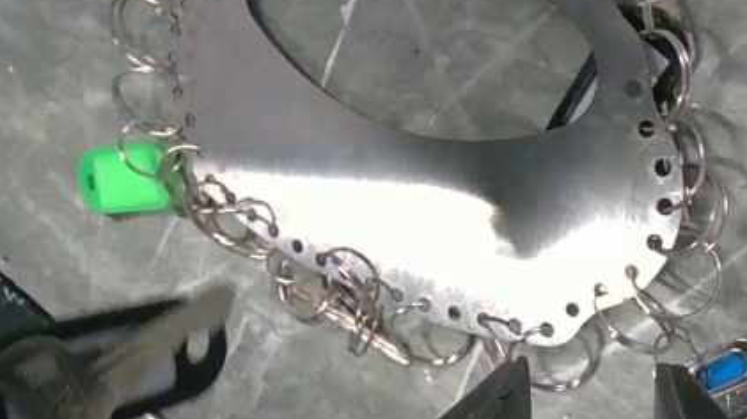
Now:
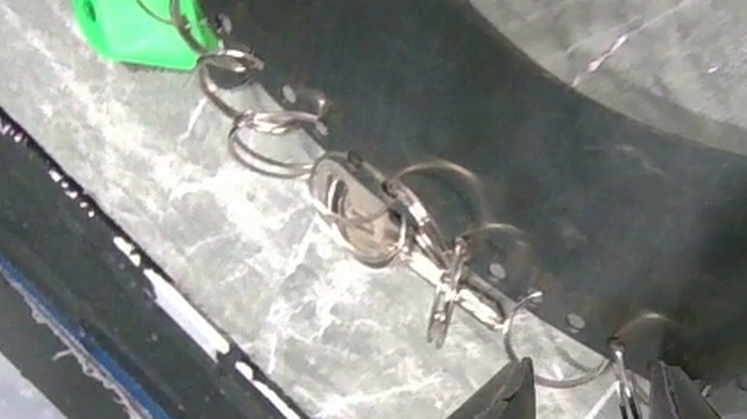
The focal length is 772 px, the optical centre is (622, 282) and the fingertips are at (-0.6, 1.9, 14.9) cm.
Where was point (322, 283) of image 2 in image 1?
[255, 355]
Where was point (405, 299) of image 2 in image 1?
[316, 349]
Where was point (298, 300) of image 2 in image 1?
[238, 378]
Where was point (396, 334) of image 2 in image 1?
[312, 383]
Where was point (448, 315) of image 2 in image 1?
[357, 350]
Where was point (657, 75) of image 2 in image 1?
[455, 135]
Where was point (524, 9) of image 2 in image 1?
[375, 112]
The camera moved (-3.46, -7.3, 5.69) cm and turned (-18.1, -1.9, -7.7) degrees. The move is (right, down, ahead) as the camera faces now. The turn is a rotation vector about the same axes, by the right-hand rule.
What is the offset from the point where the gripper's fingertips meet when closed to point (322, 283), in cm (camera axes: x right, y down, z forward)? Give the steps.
Match in image 1: (255, 355)
Lens distortion: small
With the camera's turn undone = (255, 355) rotated by (18.1, 1.9, 7.7) degrees = (286, 60)
Parallax in y = 60 - 283 = -223 px
Pixels from centre = 60 - 282 = -222 px
Depth = (focal length * move down - pixels from centre * move ahead) / parallax = (772 * (-7.3) - (-222) * 5.69) / (-223) = (-5635.6 - (-1263.18)) / (-223) = -4372.42 / (-223) = 19.6 cm
Right of the camera = (x - centre x) * depth / focal length = (322 - 622) * 19.6 / 772 = -7.6 cm
Down from the camera = (y - centre y) * depth / focal length = (283 - 282) * 19.6 / 772 = 0.0 cm
From the fingertips = (right, down, depth) - fingertips = (-7.6, 0.0, 19.6) - (-0.6, 1.9, 14.9) = (-7.0, -1.9, 4.7) cm
Is that point where the fingertips would close? no
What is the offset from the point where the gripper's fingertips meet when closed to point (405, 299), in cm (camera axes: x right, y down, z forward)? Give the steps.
Match in image 1: (316, 349)
Lens distortion: small
With the camera's turn undone = (316, 349) rotated by (18.1, 1.9, 7.7) degrees = (347, 62)
Parallax in y = 62 - 299 = -237 px
Pixels from centre = 62 - 282 = -220 px
Depth = (focal length * move down - pixels from centre * move ahead) / parallax = (772 * (-7.3) - (-220) * 5.69) / (-237) = (-5635.6 - (-1251.8)) / (-237) = -4383.8 / (-237) = 18.5 cm
Right of the camera = (x - centre x) * depth / focal length = (405 - 622) * 18.5 / 772 = -5.2 cm
Down from the camera = (y - centre y) * depth / focal length = (299 - 282) * 18.5 / 772 = 0.4 cm
From the fingertips = (right, down, depth) - fingertips = (-5.2, 0.4, 18.5) - (-0.6, 1.9, 14.9) = (-4.6, -1.5, 3.6) cm
Is that point where the fingertips would close? no
